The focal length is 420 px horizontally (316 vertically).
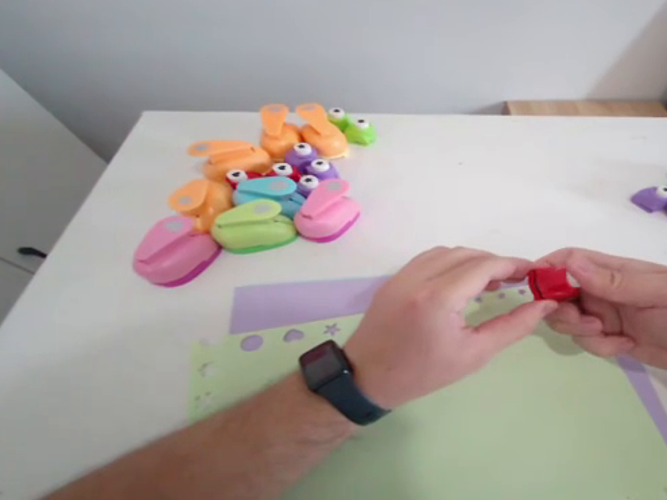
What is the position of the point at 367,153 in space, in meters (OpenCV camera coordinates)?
(0.036, -0.135, 0.458)

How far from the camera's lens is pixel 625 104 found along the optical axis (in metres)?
0.87

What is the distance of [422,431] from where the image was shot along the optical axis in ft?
0.87

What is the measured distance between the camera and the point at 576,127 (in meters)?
0.45

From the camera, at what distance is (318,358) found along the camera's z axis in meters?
0.26

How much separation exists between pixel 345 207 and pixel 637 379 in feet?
0.98

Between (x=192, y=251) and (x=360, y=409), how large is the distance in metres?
0.22

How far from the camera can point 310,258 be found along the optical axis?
0.38 meters

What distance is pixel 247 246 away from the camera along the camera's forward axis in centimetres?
38.8

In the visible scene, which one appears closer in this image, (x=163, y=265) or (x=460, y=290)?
(x=460, y=290)

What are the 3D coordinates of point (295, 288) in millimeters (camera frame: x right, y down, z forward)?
(-27, 41, 362)

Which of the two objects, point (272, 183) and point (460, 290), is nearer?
point (460, 290)

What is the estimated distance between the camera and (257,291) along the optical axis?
36.7 centimetres

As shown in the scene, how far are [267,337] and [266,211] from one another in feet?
0.42

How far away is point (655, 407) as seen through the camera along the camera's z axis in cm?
24.2

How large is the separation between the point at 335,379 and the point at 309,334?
0.11 metres

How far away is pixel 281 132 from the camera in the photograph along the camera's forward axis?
1.461 feet

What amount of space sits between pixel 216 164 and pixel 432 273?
28.4 cm

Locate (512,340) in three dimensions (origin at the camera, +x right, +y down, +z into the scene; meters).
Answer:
(0.102, 0.071, 0.229)

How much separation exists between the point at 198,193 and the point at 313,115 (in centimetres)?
15.0
